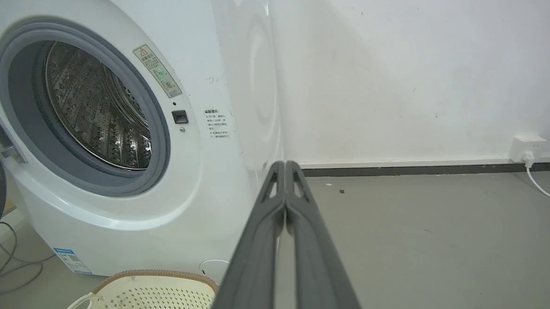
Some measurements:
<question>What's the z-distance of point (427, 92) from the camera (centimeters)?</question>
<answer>76.4 cm.</answer>
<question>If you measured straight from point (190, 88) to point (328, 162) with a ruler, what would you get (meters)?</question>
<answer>0.714 m.</answer>
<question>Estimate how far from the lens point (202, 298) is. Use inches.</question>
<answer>19.9 in.</answer>
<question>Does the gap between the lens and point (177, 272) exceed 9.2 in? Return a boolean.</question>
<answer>True</answer>
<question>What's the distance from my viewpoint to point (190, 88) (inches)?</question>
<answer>13.0 in.</answer>
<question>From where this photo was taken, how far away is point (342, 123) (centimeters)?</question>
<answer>85.5 cm.</answer>
